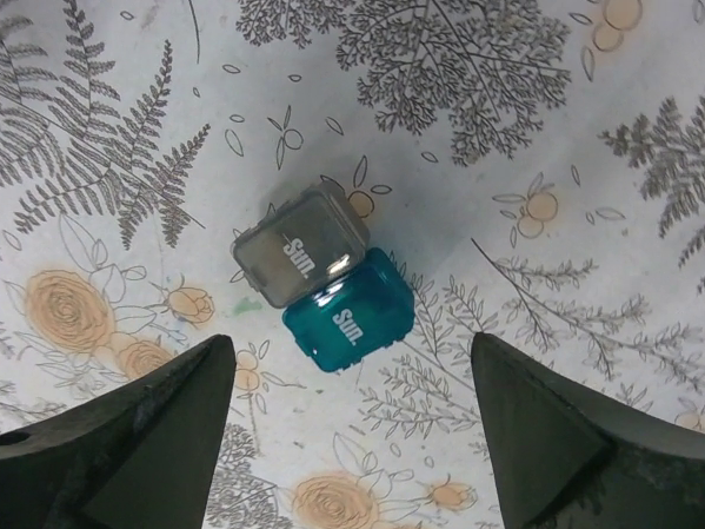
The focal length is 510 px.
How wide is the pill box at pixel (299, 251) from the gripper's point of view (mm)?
28 mm

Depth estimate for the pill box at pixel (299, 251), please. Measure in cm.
16.3 cm

